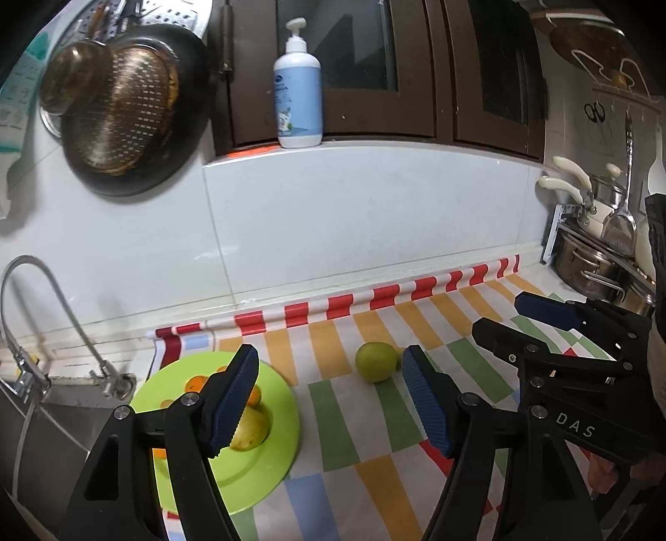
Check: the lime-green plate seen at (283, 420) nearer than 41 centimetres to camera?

Yes

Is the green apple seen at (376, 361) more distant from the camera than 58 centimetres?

No

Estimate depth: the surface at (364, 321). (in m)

Close to 0.38 metres.

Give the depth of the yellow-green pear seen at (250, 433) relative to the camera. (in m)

About 0.19 metres from the camera.

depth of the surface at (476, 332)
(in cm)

Close to 14 centimetres.

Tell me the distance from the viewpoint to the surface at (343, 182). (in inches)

Close to 12 inches.

